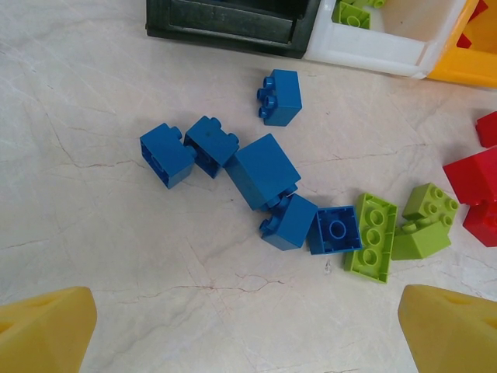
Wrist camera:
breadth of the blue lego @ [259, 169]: 4.0cm
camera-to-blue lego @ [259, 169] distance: 20.1cm
